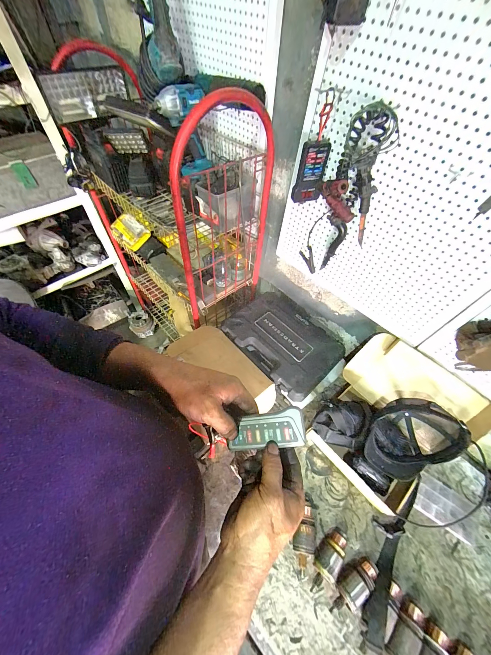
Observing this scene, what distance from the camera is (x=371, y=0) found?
37.4cm

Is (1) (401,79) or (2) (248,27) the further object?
(2) (248,27)

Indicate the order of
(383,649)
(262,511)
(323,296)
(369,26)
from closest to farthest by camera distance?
(262,511), (369,26), (383,649), (323,296)

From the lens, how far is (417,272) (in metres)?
0.55

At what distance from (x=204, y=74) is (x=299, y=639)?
1346mm

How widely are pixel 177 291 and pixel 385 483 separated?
0.86 metres

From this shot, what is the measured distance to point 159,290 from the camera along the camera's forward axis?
4.262 ft

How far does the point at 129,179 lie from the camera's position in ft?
2.69

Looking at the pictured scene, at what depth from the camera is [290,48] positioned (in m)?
0.50

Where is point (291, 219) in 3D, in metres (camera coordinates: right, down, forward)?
(0.136, -0.315, 0.715)

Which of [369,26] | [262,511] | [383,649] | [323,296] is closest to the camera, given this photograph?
[262,511]

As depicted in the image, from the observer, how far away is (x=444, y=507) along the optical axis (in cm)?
65.0

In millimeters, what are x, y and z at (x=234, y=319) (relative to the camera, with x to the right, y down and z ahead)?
(-37, -27, 869)

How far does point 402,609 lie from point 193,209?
113.3 centimetres

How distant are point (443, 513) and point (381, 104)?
942mm

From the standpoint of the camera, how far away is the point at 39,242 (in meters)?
1.12

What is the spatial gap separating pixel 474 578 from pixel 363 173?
3.176ft

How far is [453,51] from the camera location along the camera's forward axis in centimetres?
35.2

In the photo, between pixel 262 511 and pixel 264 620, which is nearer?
pixel 262 511

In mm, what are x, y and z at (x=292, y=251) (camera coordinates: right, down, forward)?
(148, -242, 776)

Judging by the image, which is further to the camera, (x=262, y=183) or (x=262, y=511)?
(x=262, y=183)

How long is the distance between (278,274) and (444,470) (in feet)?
2.65

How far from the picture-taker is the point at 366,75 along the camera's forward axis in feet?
1.41
